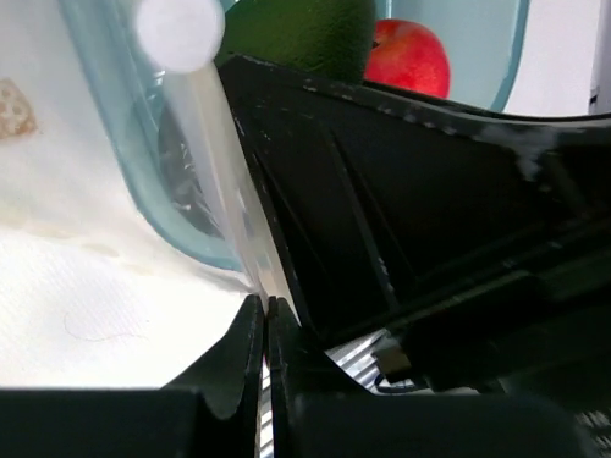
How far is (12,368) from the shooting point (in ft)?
0.95

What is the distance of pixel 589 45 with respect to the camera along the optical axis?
1.632 feet

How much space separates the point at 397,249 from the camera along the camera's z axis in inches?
4.67

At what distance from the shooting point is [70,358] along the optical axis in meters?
0.31

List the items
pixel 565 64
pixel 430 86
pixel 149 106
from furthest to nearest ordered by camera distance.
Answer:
pixel 565 64 → pixel 430 86 → pixel 149 106

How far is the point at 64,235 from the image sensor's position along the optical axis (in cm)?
27.4

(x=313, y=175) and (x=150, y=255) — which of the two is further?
(x=150, y=255)

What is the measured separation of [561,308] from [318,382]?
2.32 inches

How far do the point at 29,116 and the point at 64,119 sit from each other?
0.02 metres

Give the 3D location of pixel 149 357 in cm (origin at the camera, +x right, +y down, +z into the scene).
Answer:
(-11.7, 9.6, 34.8)

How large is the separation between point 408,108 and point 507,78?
0.24 metres

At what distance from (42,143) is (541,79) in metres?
0.45

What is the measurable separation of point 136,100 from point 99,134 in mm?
36

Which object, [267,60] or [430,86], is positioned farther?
[430,86]

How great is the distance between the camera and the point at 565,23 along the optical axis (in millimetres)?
459

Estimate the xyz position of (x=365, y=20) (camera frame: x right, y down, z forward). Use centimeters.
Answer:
(1.8, -6.2, 14.4)

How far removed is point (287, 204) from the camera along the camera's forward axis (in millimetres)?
130

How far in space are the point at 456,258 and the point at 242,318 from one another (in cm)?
5.3

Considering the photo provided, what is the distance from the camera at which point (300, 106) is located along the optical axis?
0.401ft

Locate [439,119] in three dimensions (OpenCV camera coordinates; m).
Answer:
(0.029, -0.024, 0.107)

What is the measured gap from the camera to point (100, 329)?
0.32 meters

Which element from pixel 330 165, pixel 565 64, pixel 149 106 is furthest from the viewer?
pixel 565 64

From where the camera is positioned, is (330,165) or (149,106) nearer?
(330,165)
